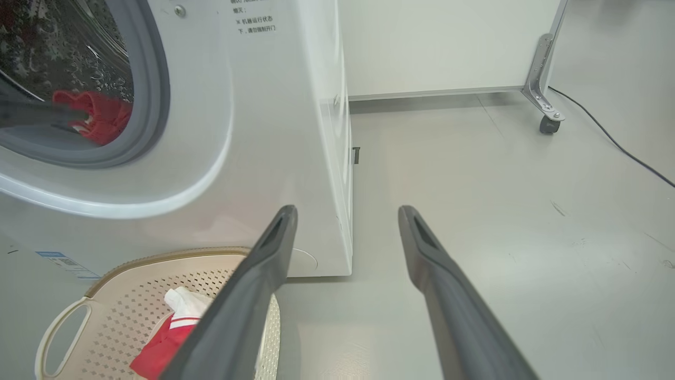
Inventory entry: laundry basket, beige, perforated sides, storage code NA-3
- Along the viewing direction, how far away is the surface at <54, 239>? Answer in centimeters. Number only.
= 38.3
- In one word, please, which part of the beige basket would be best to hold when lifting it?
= Handle
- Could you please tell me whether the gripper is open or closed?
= The gripper is open.
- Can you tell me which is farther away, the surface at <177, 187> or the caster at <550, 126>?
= caster at <550, 126>
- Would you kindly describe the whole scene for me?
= A white front-loading machine stands on a pale grey floor, with something red visible in its round opening. A beige perforated basket holding red and white fabric sits in front of it. To the right are the lower part of a white panel on a wheeled foot and a dark cable running along the floor.
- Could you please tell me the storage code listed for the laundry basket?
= Storage code NA-3
